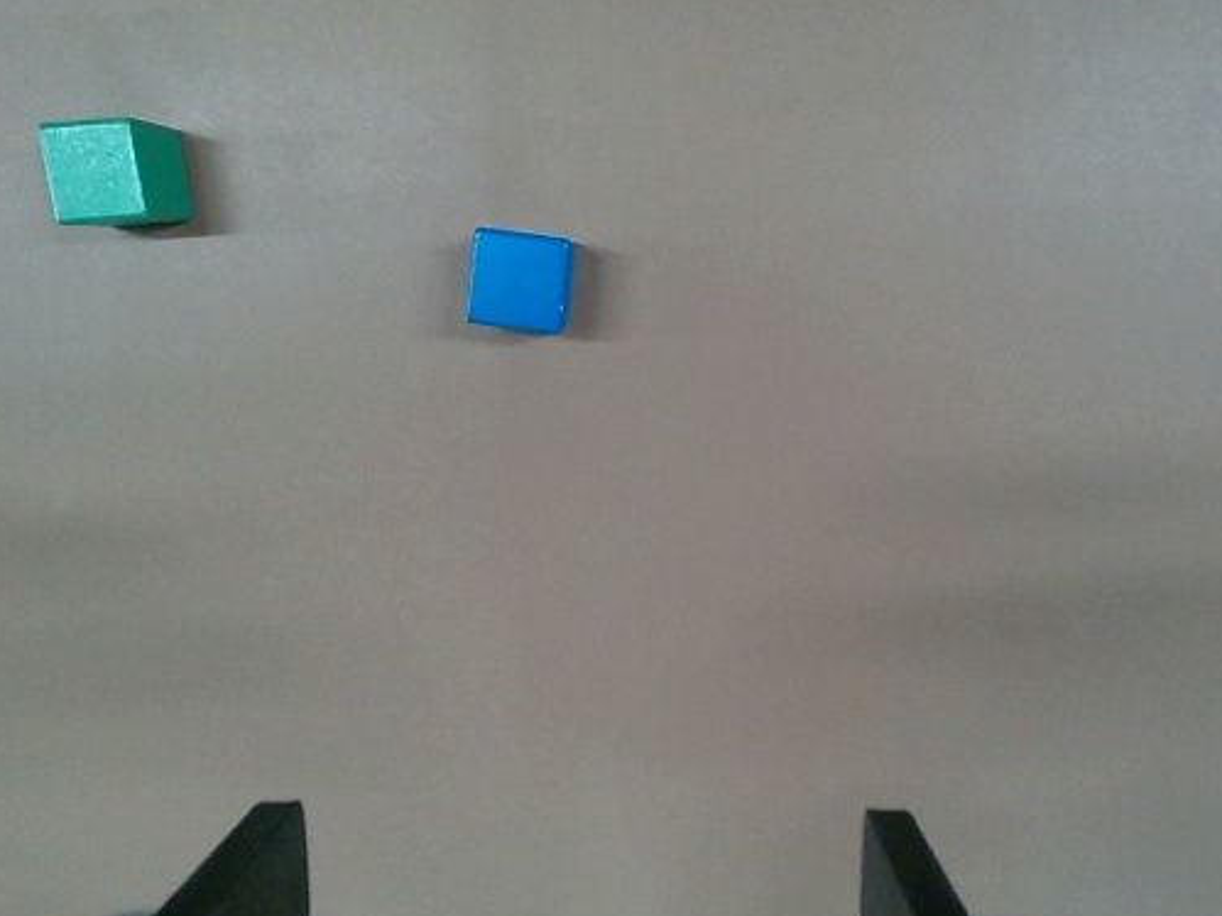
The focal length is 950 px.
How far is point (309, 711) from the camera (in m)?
0.583
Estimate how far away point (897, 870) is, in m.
0.128
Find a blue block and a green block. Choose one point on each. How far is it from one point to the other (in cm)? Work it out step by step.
Blue block: at (517, 268), depth ≈ 49.7 cm
Green block: at (116, 170), depth ≈ 49.7 cm
Difference across the image ≈ 22.0 cm
Depth difference = 49.7 - 49.7 = 0.0 cm
Total distance = sqrt(difference across the image^2 + depth difference^2) = sqrt(22.0^2 + 0.0^2) = 22.0 cm
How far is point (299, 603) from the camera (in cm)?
57.0
